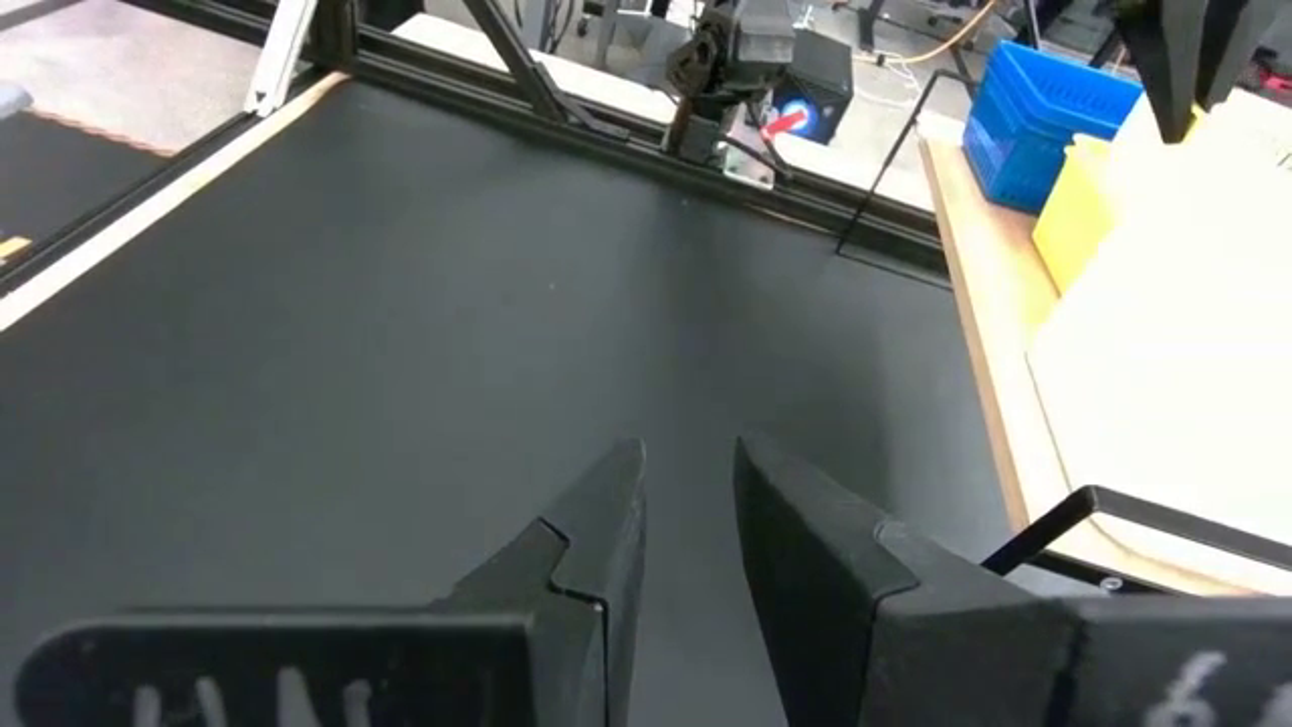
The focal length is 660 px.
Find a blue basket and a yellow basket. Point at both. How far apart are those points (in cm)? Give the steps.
Blue basket: at (1052, 110), depth ≈ 38.9 cm
Yellow basket: at (1074, 225), depth ≈ 35.9 cm
Offset in the image plane ≈ 7.5 cm
Depth offset = 38.9 − 35.9 = 3.0 cm
Distance = √(offset in the image plane² + depth offset²) = √(7.5² + 3.0²) = 8.1 cm
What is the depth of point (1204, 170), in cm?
24.8
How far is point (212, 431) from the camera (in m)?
0.353
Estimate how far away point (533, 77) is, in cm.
60.7
